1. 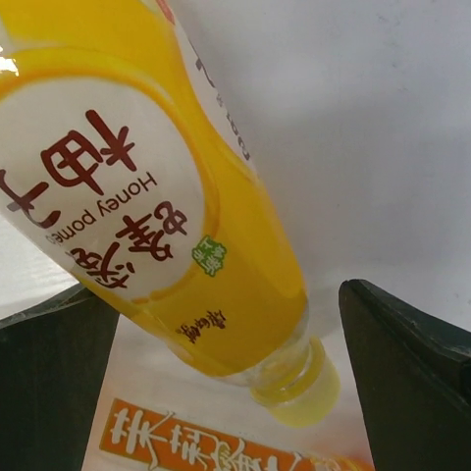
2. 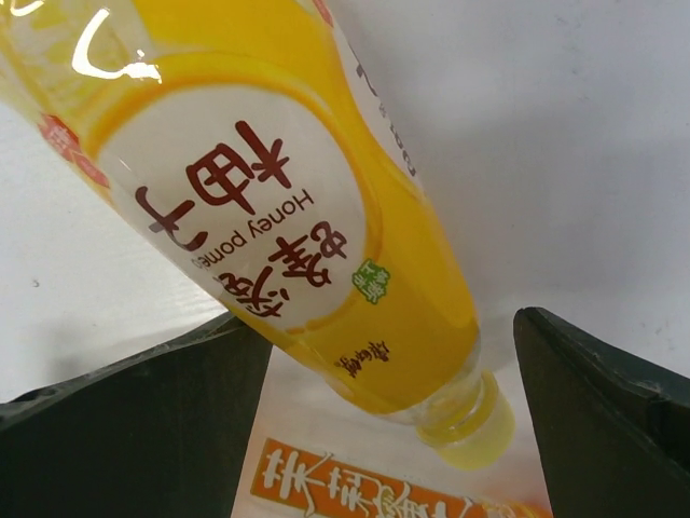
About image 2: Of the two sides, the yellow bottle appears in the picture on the left.
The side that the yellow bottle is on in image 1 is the left.
